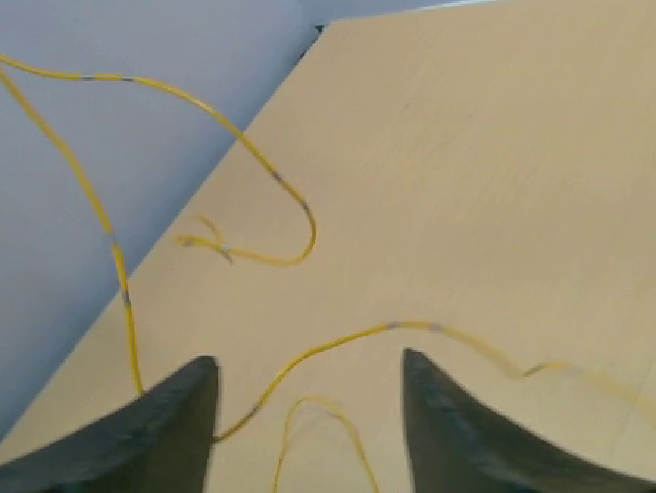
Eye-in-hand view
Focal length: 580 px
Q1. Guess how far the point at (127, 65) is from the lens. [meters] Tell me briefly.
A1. It's about 0.649 m away.

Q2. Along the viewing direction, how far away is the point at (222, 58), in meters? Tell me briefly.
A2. The camera is 0.735 m from the point at (222, 58).

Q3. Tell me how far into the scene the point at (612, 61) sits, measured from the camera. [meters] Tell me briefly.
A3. I'd estimate 0.474 m.

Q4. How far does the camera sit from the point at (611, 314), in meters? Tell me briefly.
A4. Roughly 0.340 m from the viewpoint.

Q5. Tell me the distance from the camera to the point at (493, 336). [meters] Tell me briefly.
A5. 0.370 m from the camera.

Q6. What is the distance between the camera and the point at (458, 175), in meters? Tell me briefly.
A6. I'd estimate 0.479 m.

